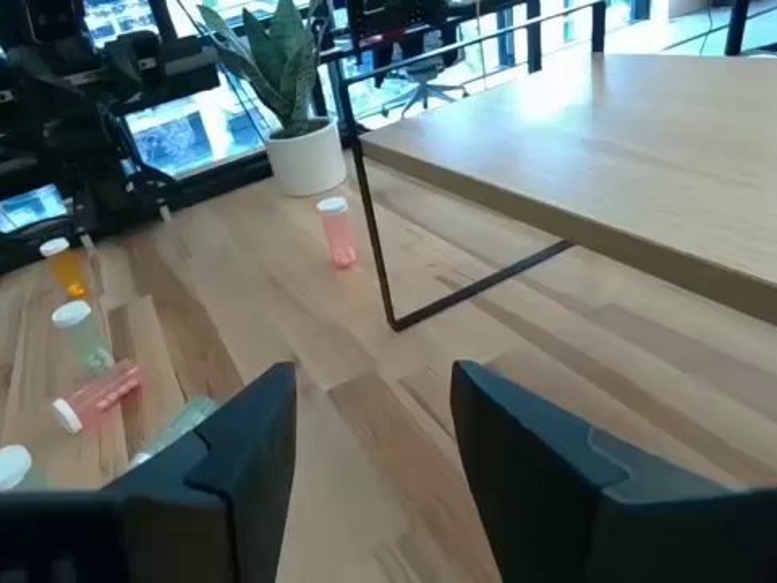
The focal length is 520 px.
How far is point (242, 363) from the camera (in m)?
0.397
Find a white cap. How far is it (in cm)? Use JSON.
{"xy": [4, 468], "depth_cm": 26.2}
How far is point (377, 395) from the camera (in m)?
0.337
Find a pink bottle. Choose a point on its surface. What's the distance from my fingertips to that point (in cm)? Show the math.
Where the fingertips would meet: at (383, 383), depth ≈ 10.9 cm
Pink bottle: at (331, 204), depth ≈ 48.3 cm
Ahead = object depth − fingertip depth = 48.3 − 10.9 = 37.4 cm
Right of the fingertips ≈ -1.2 cm
Down from the fingertips ≈ -10.1 cm
Total distance = √(ahead² + right² + down²) = √(37.4² + (-1.2)² + (-10.1)²) = 38.8 cm
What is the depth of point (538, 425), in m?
0.075
